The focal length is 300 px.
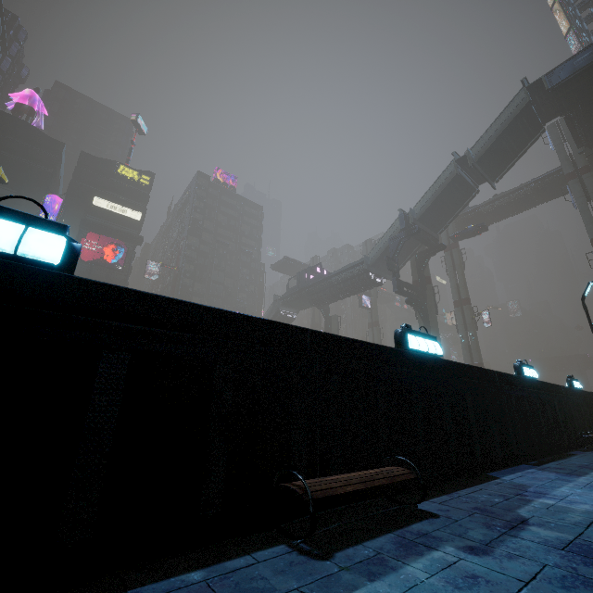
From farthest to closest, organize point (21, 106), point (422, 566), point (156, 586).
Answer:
point (21, 106)
point (422, 566)
point (156, 586)

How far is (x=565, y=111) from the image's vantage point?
26266 millimetres

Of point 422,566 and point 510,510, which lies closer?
point 422,566

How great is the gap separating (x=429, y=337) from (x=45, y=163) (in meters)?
65.3

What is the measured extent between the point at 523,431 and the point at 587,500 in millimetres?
3617

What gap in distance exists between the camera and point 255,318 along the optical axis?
3.36 m

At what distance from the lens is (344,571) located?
2.02m

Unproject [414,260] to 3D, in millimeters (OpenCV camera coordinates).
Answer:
(14804, -4470, 37156)

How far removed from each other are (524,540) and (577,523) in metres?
0.99

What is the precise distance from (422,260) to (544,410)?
2921cm

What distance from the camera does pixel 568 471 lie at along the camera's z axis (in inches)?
226

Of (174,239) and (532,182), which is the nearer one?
(532,182)

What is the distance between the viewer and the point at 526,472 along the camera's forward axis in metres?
5.57

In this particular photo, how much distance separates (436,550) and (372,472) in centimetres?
86

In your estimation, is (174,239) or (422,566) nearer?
(422,566)

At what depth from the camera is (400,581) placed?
6.26ft

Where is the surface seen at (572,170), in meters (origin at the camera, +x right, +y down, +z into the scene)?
(32.92, -15.10, 35.41)

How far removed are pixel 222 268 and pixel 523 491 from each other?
61.5m

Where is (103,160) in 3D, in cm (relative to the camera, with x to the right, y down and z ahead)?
(-3523, -2475, 5406)

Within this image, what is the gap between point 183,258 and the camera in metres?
57.2

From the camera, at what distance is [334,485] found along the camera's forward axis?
2.61m

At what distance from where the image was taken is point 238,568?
203 centimetres

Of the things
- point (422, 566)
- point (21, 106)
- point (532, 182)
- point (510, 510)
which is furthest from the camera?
point (21, 106)
